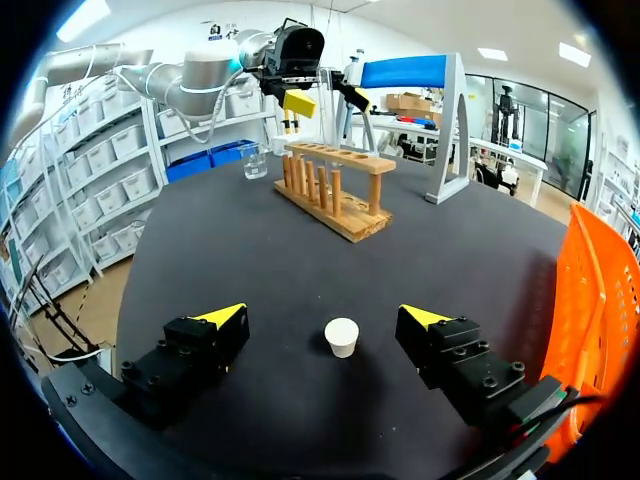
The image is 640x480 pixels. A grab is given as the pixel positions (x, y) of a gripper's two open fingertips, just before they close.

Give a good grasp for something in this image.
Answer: [[311, 344], [373, 342]]

